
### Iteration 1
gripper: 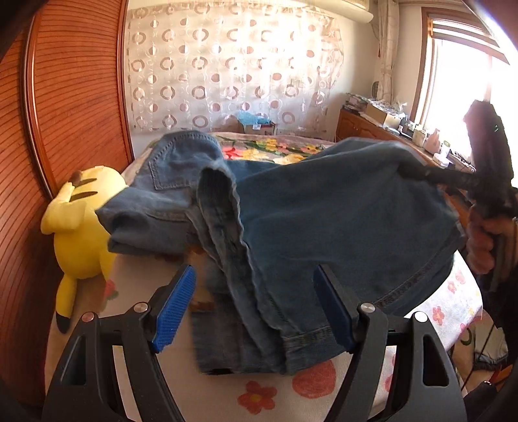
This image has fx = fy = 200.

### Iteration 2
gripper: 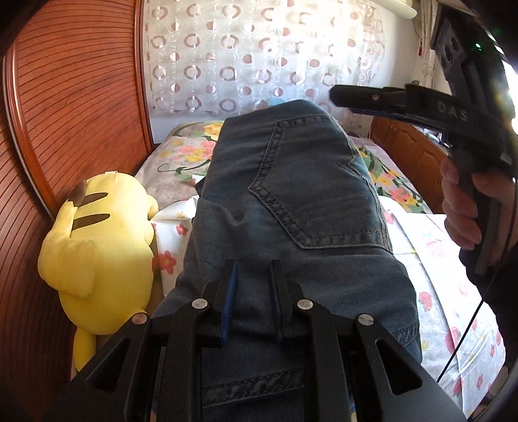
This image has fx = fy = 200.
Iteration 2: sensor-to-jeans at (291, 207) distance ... 0.14 m
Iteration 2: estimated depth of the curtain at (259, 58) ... 1.25 m
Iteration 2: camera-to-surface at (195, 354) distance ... 0.05 m
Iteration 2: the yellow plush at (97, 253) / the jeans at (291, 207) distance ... 0.30 m
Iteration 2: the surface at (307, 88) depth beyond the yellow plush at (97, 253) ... 1.22 m
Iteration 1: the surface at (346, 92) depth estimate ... 1.68 m
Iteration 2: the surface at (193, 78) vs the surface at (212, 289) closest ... the surface at (212, 289)
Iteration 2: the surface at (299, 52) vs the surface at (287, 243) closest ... the surface at (287, 243)
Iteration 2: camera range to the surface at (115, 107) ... 0.52 m
